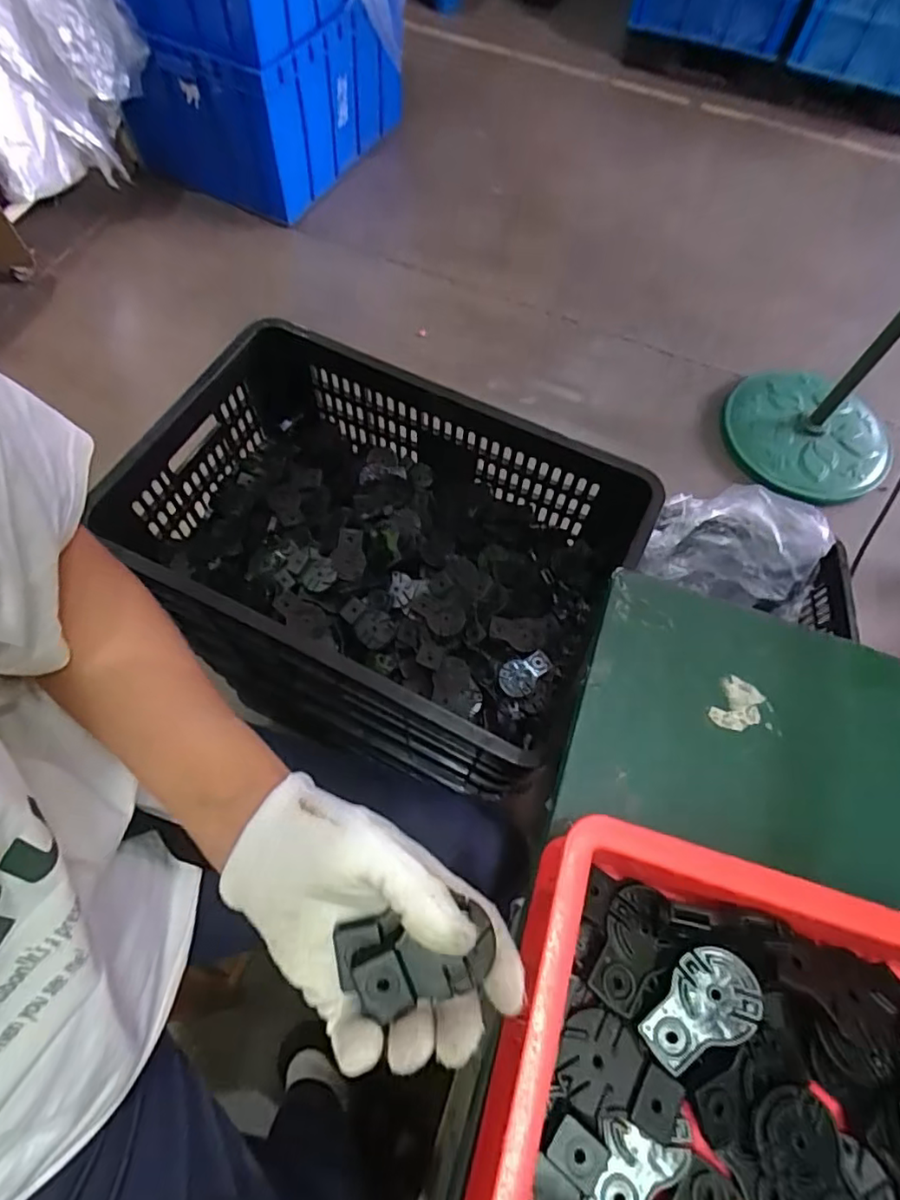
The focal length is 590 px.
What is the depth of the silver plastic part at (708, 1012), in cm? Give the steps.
Opposite edges: (644, 1042), (752, 971)
True size ≈ 6.5 cm
Apparent size = sqrt((752 - 644)^2 + (1042 - 971)^2) = 129 px
Depth = focal length * true size / apparent size = 590 * 6.5 / 129 = 29.7 cm
